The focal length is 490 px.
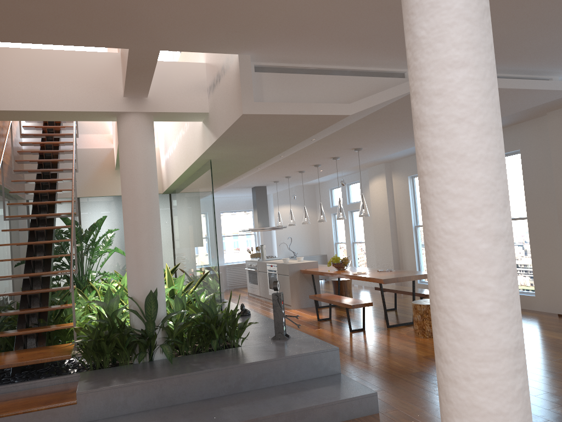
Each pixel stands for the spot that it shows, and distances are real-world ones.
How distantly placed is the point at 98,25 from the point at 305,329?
511 cm

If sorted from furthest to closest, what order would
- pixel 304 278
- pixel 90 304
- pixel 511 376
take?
1. pixel 304 278
2. pixel 90 304
3. pixel 511 376

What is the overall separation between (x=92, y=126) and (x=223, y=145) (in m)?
4.79

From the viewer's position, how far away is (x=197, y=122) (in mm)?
5165

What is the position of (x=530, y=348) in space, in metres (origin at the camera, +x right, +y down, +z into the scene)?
(2.58, 1.42, 5.02)

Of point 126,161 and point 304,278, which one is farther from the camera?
point 304,278

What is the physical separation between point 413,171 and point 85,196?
606cm

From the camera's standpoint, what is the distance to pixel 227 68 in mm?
3856

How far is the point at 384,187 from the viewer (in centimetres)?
1031

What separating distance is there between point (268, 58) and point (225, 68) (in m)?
0.42

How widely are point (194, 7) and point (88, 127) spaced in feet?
20.8

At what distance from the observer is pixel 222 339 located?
450 centimetres

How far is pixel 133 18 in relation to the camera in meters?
2.85

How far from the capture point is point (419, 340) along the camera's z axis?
577 centimetres

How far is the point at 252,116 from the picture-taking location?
3.62m

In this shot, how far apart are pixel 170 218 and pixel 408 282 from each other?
4.91 metres

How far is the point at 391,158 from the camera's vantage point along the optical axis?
9647 mm

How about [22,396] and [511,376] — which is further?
[22,396]

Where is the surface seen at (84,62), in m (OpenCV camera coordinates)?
(-1.71, -1.29, 4.24)

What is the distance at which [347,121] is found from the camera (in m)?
4.49

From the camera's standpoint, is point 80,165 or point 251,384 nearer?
point 251,384

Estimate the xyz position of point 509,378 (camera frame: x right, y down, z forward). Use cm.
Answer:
(26, 19, 56)

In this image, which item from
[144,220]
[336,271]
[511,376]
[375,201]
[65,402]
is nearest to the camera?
[511,376]
